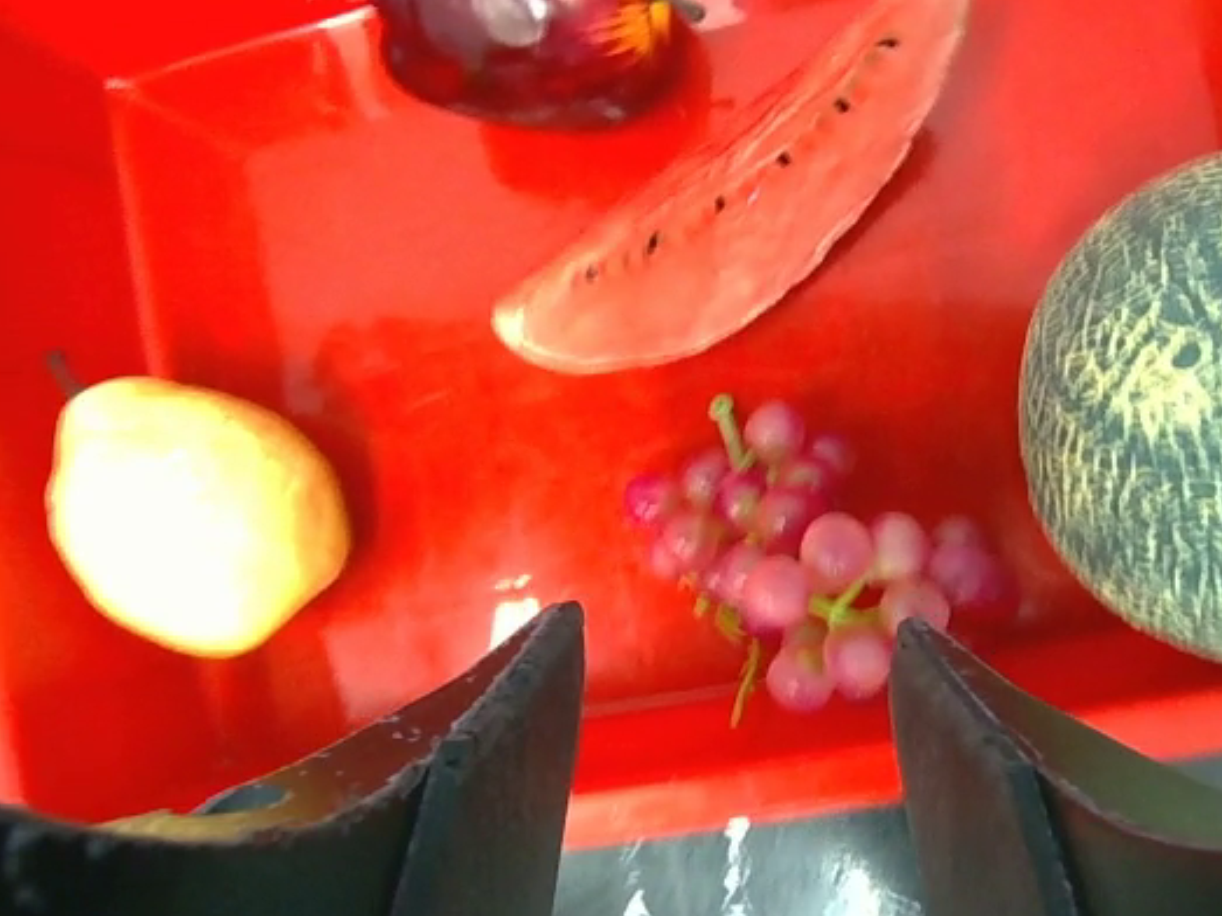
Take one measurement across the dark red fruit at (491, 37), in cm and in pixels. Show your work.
True size ≈ 8.3 cm
Endpoints: (382, 37), (674, 37)
Size in pixels = 674 - 382 = 292 px
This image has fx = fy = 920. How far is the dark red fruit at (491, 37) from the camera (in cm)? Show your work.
Distance = focal length × true size / size in pixels = 920 × 8.3 / 292 = 26.2 cm
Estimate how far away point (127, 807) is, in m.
0.281
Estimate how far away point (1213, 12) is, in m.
0.280
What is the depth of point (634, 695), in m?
0.303
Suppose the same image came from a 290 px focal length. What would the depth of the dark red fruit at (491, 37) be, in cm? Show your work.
Distance = focal length × true size / size in pixels = 290 × 8.3 / 292 = 8.2 cm
